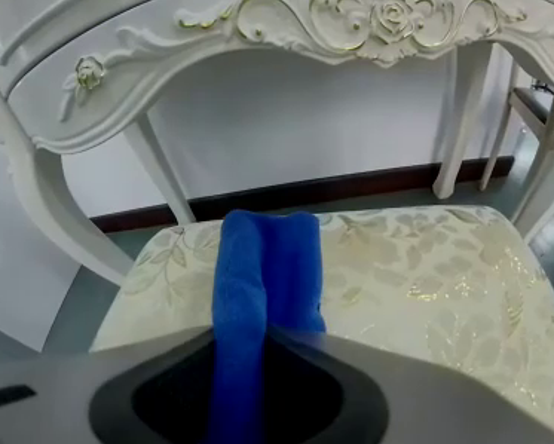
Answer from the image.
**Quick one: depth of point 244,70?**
503 millimetres

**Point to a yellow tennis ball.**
This image doesn't seem to have a yellow tennis ball in it.

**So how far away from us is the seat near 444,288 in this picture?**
116 millimetres

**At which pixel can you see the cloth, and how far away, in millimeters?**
265,260, 115 millimetres

